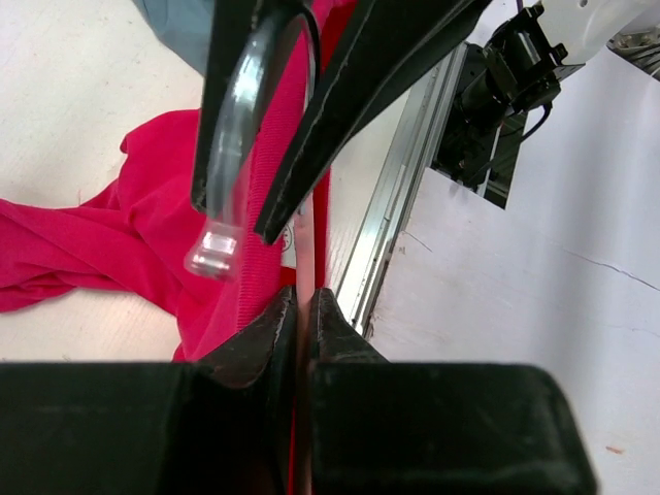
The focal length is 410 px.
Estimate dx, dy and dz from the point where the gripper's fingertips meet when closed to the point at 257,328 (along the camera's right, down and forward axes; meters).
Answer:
(-0.011, 0.003, -0.047)

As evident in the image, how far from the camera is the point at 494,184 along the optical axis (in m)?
0.52

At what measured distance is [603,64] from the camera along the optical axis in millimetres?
627

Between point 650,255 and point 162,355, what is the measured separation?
645 millimetres

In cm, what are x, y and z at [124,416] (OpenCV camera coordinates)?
(-1.6, 1.3, 3.2)

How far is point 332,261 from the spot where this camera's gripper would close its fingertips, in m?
0.28

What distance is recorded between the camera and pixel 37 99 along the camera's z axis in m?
0.38

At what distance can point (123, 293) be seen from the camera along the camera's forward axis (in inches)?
14.40

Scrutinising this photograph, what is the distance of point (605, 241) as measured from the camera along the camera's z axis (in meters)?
0.55

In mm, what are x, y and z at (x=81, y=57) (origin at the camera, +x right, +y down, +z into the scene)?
(-242, -196, 404)

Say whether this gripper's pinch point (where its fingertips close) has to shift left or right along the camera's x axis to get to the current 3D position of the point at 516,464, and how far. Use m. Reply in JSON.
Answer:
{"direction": "right", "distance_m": 0.020}

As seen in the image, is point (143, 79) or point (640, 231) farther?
point (640, 231)

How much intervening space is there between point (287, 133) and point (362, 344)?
85 millimetres

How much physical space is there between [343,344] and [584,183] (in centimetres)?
60.3

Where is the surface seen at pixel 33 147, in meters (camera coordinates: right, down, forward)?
(-0.269, -0.096, 0.372)

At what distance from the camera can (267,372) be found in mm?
75

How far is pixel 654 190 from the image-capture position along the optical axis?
597 millimetres

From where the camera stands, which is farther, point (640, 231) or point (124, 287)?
point (640, 231)

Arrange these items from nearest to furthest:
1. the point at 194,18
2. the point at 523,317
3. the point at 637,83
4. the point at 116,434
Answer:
the point at 116,434
the point at 194,18
the point at 523,317
the point at 637,83

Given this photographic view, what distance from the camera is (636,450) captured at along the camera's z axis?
48.4 cm

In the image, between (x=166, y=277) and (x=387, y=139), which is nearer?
(x=166, y=277)

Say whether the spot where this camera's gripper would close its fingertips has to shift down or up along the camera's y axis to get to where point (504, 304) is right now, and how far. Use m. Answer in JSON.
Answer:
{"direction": "down", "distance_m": 0.046}

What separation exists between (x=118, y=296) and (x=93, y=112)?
0.18 metres

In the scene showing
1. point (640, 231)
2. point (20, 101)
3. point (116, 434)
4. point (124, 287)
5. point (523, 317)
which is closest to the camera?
point (116, 434)

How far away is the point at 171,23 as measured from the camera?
1.395ft

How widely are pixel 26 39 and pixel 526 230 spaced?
23.28 inches

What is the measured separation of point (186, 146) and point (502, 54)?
332mm
